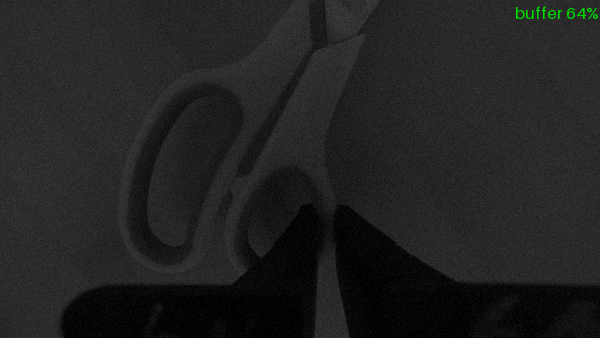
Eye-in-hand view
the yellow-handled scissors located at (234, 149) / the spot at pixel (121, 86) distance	5.4 cm
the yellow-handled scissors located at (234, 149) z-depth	9.7 cm
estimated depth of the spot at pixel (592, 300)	3.3 cm
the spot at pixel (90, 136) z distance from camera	11.7 cm
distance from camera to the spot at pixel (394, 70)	10.3 cm
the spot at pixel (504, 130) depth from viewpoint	10.4 cm
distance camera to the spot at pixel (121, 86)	11.2 cm
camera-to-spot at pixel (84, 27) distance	10.9 cm
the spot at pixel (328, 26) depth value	9.6 cm
